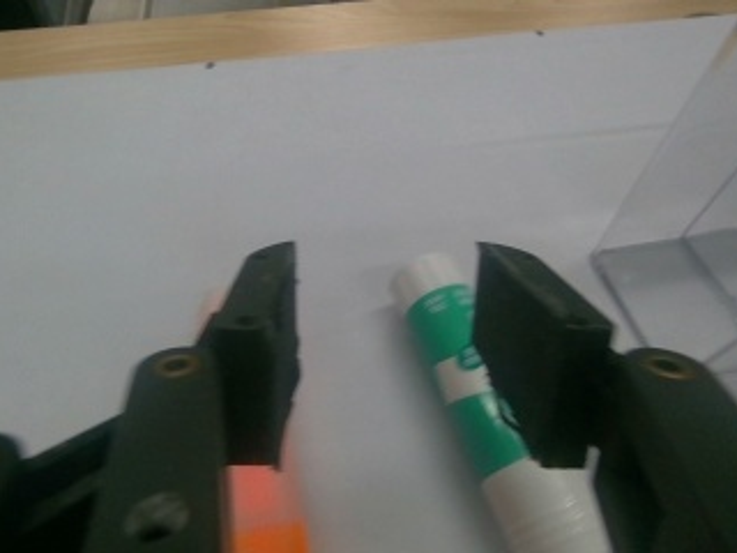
[INFO] depth to the tube @ column 447, row 335: 0.155 metres
[INFO] closest to lens, the spot at pixel column 286, row 31 or the spot at pixel column 383, row 51: The spot at pixel column 383, row 51
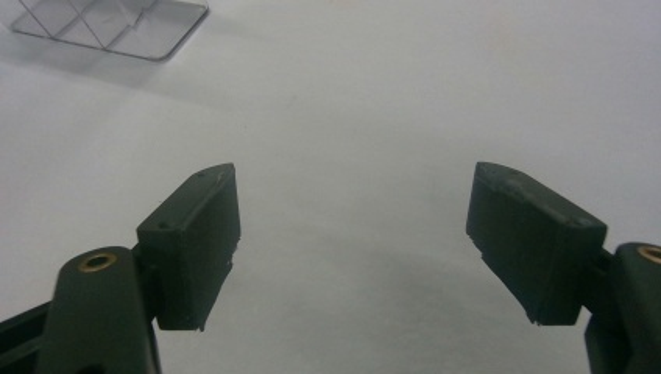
[INFO] depth to the organizer box @ column 109, row 24: 0.186 metres
[INFO] closest to lens, the spot at pixel column 290, row 109 or the spot at pixel column 139, row 211: The spot at pixel column 139, row 211
